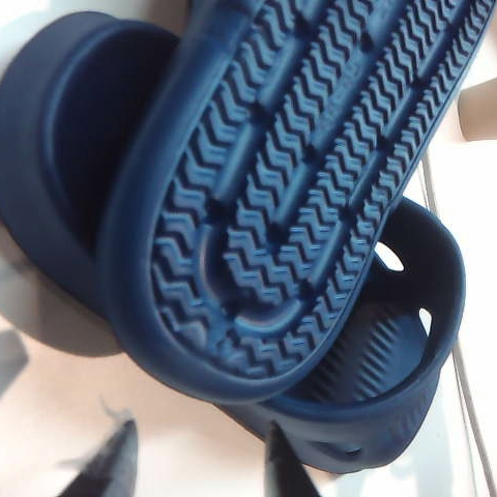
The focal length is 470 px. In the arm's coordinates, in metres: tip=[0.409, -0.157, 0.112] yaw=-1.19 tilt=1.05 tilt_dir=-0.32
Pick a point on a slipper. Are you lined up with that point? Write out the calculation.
Slipper: pixel (293, 114)
Spot straight below the gripper: (39, 407)
Offset right in the picture ≈ 0.028 m
Offset up in the picture ≈ 0.083 m
Picture right, in the arm's axes = (cos(yaw), sin(yaw)) = (cos(-1.19), sin(-1.19)) = (0.372, -0.928)
Picture up, in the arm's axes = (-sin(yaw), cos(yaw)) = (0.928, 0.372)
Move = offset right · picture right + offset up · picture up = 0.028 · (0.372, -0.928) + 0.083 · (0.928, 0.372) = (0.087, 0.005) m
Goal = tip + move = (0.409, -0.157) + (0.087, 0.005) = (0.496, -0.152) m
Length of the move = √(0.087² + 0.005²) = 0.087 m
Lined up (within 0.02 m)? 0.087 ≥ 0.02, so no
